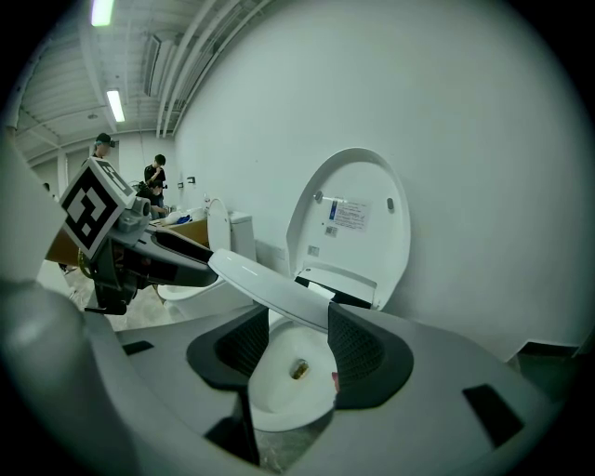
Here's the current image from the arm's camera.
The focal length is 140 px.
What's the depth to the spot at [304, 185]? Estimated at 68.7 centimeters.
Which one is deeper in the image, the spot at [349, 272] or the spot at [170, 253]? That would be the spot at [349, 272].
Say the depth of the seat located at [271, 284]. Estimated at 11.2 centimeters.
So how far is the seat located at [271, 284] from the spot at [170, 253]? It's about 11.5 centimeters.
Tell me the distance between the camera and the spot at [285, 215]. It's 81.8 centimeters away.
